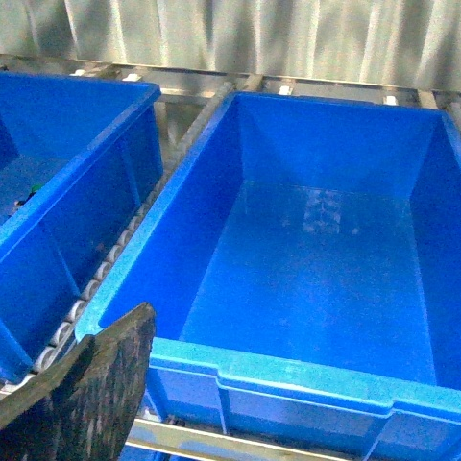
Measured at the fingertips, my distance to the deep bin at (256, 375) is 180 millimeters.
